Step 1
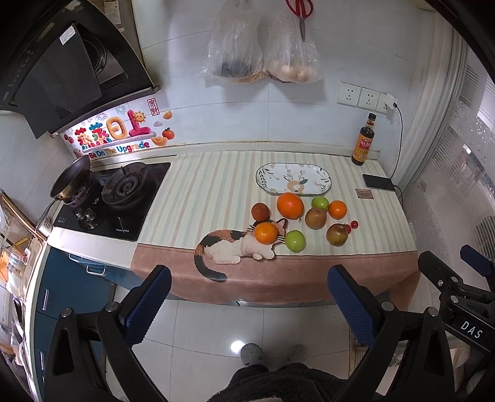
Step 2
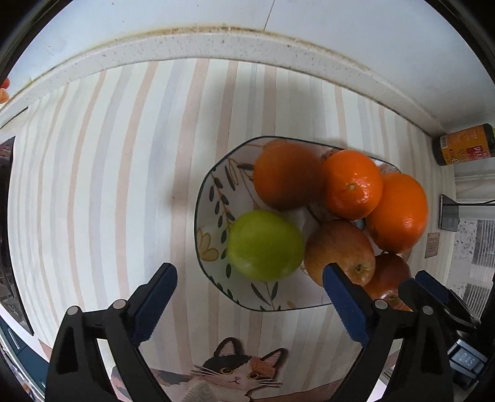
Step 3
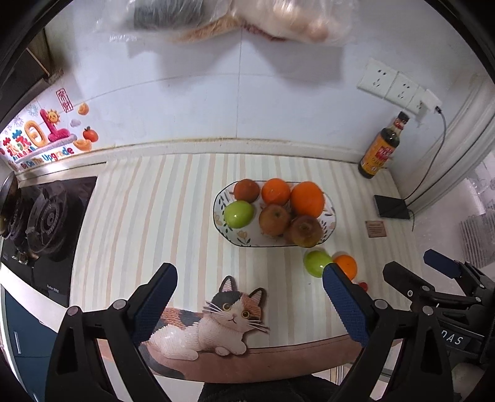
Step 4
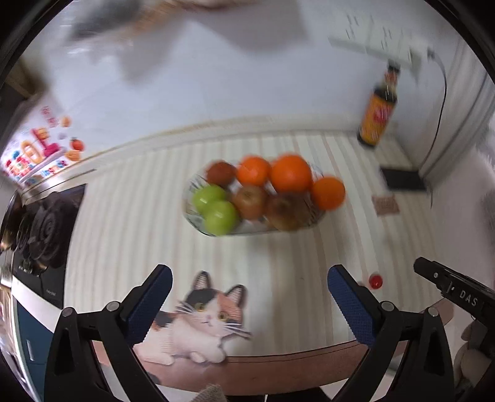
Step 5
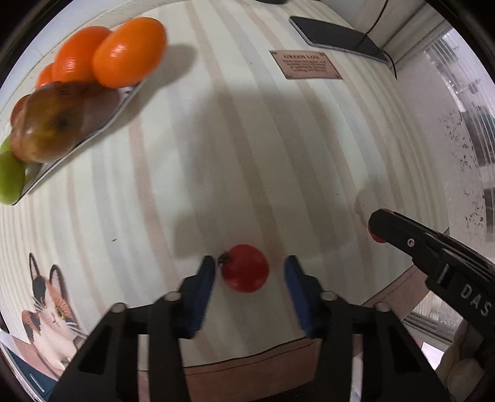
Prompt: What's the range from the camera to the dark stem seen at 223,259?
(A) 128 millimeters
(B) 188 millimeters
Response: A

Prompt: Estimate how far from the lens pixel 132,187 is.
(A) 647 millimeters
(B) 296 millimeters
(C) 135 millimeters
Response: C

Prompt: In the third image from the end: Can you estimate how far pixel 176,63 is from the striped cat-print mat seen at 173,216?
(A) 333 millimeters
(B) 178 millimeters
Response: A

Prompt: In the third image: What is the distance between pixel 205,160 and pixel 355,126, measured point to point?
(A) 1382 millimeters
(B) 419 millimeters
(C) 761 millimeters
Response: B

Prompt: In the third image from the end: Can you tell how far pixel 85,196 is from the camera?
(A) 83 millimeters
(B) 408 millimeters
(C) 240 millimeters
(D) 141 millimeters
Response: B

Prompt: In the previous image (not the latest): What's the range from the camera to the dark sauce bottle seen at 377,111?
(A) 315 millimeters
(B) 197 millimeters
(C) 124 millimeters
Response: A

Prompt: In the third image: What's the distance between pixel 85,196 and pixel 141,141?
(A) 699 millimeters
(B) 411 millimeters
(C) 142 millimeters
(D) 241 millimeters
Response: D

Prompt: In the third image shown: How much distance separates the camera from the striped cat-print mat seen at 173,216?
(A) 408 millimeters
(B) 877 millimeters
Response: A

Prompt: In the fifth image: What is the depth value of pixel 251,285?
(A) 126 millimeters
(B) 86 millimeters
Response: A

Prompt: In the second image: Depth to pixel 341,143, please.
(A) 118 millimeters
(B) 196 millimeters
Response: B

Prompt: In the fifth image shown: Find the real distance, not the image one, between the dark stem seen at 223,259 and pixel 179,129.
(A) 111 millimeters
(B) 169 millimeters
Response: A

